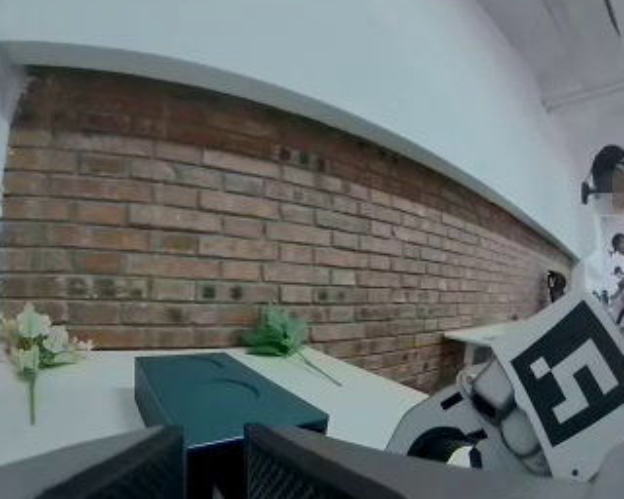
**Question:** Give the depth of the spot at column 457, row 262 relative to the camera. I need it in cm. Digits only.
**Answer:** 146.7

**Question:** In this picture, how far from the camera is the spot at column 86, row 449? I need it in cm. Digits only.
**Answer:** 6.0

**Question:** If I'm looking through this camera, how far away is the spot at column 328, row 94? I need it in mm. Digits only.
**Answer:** 793

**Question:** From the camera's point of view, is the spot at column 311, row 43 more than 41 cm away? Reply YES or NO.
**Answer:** YES

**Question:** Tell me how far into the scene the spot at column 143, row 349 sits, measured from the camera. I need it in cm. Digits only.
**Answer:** 57.9

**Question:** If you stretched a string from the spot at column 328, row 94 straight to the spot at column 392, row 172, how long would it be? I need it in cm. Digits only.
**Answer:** 48.2

